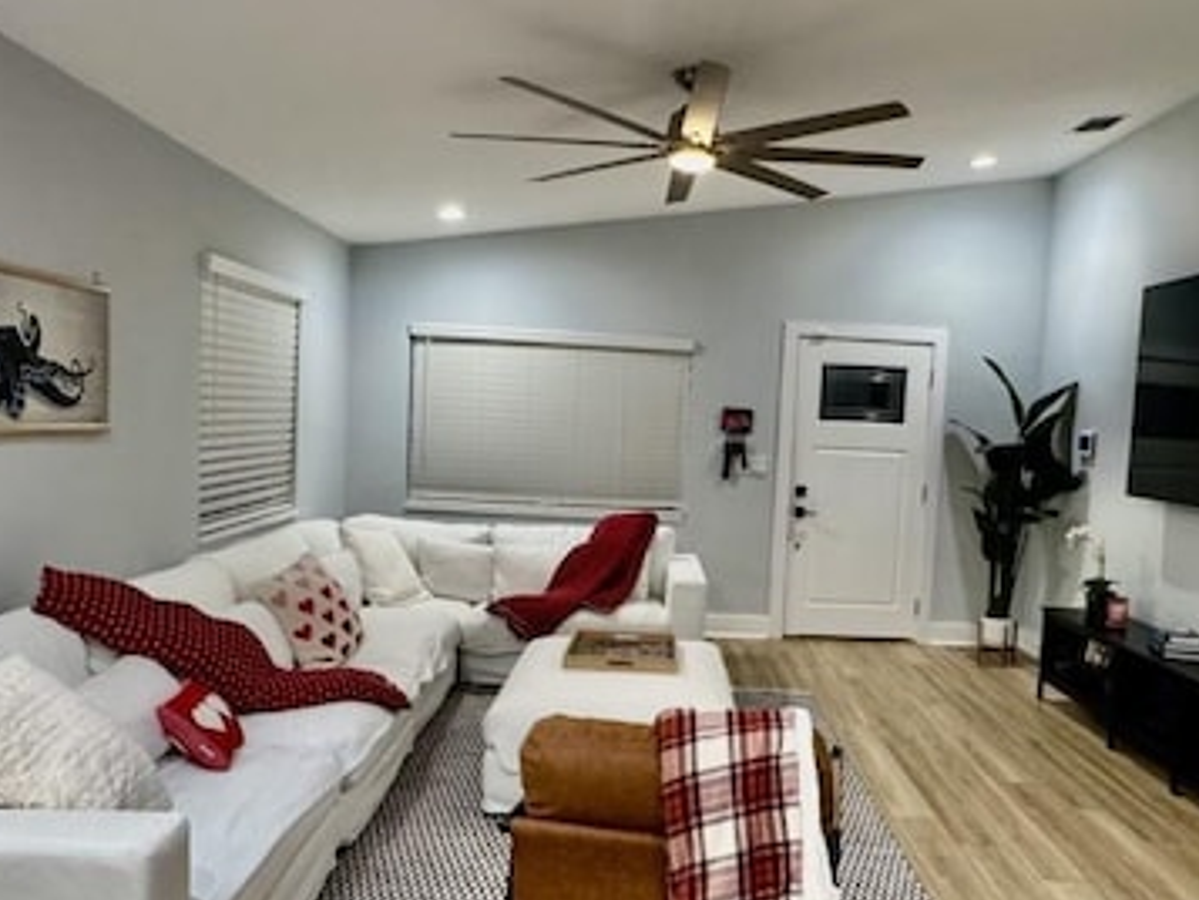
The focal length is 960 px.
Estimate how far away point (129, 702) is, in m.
2.70
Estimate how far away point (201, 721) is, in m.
2.72
